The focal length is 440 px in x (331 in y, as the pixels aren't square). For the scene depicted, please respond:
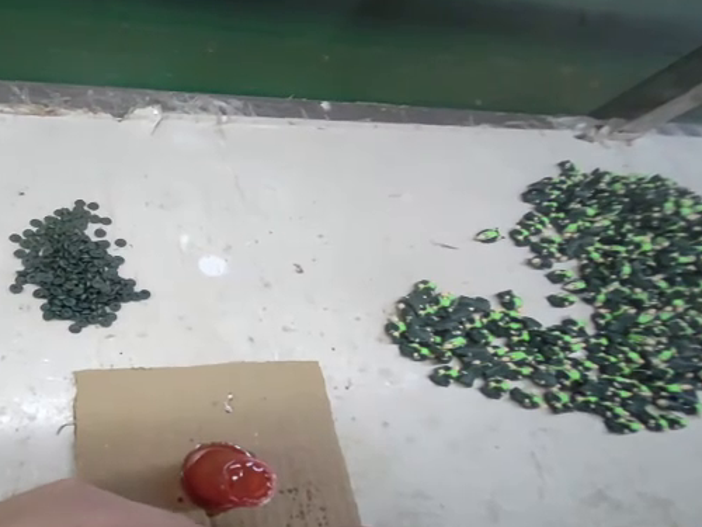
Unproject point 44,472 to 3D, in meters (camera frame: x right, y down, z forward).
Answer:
(-0.123, 0.121, 0.148)

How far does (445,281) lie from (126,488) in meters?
0.276

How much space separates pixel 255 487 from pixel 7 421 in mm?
119

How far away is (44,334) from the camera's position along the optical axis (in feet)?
0.605

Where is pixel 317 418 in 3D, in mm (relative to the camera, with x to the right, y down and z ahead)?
(-11, 109, 245)

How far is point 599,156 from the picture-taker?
22.84 inches

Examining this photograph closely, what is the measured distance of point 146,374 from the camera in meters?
0.203

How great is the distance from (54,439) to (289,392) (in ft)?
0.429

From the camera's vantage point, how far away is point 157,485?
6.88 inches

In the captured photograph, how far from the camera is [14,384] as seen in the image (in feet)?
0.524

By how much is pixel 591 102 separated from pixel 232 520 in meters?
0.674

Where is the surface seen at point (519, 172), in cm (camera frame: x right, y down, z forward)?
(12.1, -9.1, 49.7)

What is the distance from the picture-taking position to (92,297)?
0.673 ft

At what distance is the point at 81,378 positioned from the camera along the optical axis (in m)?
0.182

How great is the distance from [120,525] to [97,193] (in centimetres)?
24.4

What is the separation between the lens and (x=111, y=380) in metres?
0.190

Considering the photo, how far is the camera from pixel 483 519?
0.884ft
